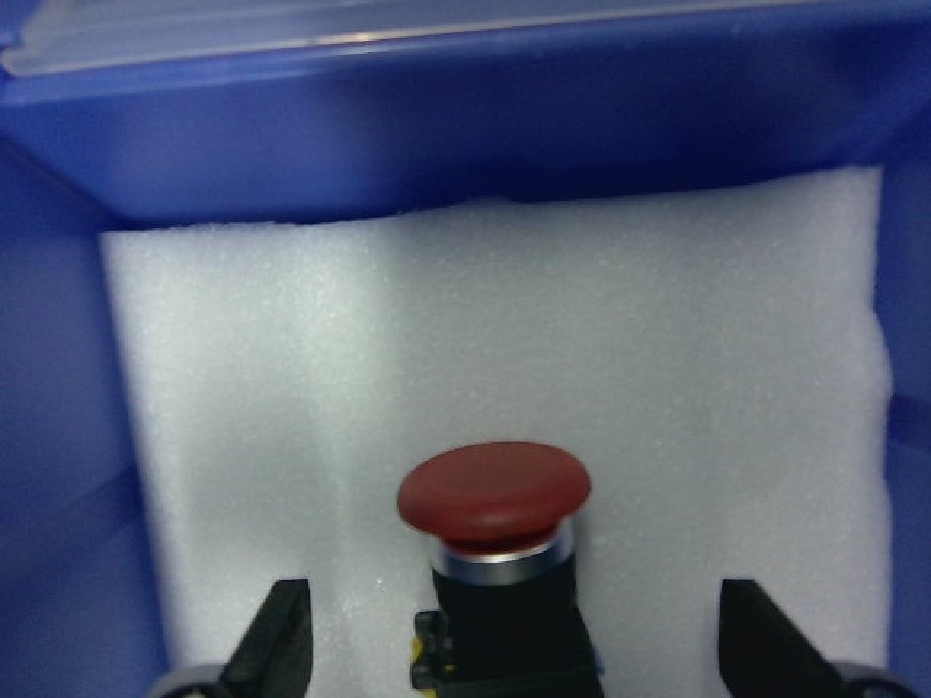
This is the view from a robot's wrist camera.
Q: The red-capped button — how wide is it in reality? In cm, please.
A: 3.7 centimeters.
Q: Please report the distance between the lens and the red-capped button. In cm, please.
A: 12.6 centimeters.
